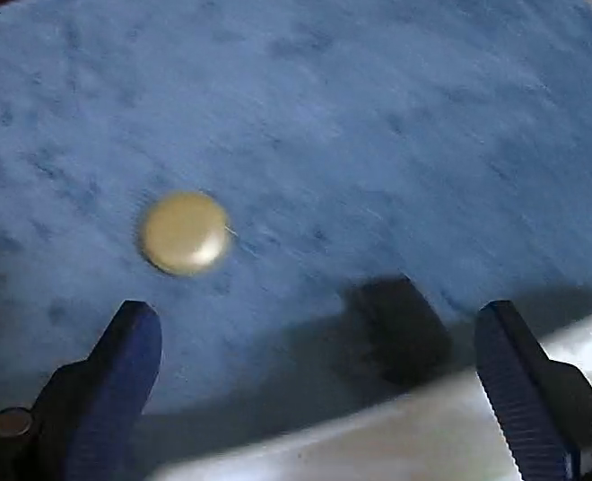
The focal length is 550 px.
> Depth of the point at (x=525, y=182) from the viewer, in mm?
The distance between the lens and the point at (x=525, y=182) is 342 mm.
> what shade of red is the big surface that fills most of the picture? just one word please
blue
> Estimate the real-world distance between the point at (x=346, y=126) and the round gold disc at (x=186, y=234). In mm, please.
Straight-line distance, the point at (x=346, y=126) to the round gold disc at (x=186, y=234): 129 mm.
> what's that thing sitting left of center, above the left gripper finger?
it's a shiny, round gold-colored disc.
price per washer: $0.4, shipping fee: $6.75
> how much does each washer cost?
each washer costs $0.4.
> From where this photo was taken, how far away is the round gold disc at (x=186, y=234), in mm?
The distance from the camera to the round gold disc at (x=186, y=234) is 313 mm.
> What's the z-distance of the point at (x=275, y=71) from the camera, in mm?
The point at (x=275, y=71) lies at roughly 377 mm from the camera.
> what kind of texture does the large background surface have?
it looks mottled, with darker smudgy patches scattered over it.
